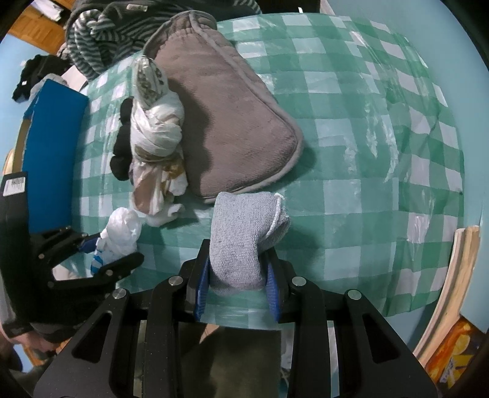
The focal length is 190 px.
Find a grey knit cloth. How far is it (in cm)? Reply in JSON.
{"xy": [248, 223], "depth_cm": 10.0}
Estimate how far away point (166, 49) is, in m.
0.137
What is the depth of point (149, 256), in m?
0.193
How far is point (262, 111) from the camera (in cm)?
14.1
